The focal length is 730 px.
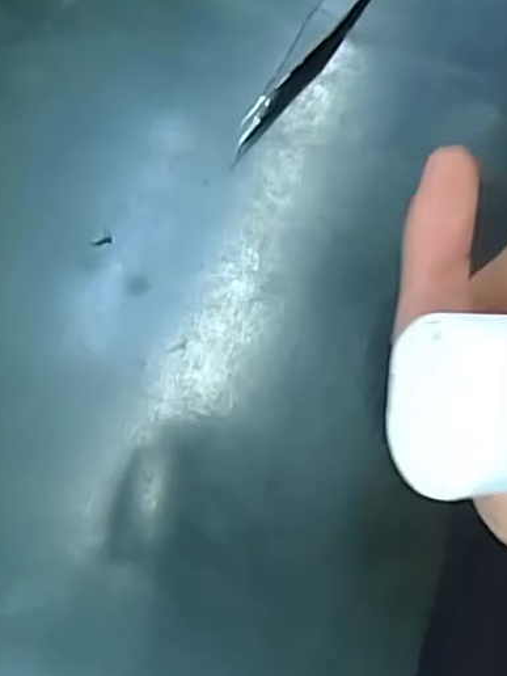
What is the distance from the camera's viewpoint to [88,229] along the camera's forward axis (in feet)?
0.69

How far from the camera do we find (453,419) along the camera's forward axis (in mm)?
139

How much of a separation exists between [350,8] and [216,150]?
6.6 cm

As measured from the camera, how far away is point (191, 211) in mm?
215

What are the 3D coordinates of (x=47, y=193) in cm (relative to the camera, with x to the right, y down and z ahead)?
(-6.2, -4.4, 21.3)

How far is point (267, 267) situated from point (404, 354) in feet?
0.24

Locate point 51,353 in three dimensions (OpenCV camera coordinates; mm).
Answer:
(-57, 4, 202)

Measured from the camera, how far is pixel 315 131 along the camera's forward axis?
0.744 ft

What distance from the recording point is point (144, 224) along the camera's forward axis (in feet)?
0.70

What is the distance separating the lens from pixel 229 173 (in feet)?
0.72

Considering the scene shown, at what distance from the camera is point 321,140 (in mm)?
226

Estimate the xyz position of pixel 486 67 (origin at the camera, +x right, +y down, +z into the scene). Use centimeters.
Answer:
(7.5, -8.8, 23.5)

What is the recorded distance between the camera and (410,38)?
238 mm

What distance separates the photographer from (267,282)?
0.687 feet

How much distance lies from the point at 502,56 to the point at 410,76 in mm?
30

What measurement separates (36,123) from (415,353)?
0.14 metres

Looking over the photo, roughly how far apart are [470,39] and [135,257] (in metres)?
0.13

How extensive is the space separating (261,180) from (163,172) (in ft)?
0.10
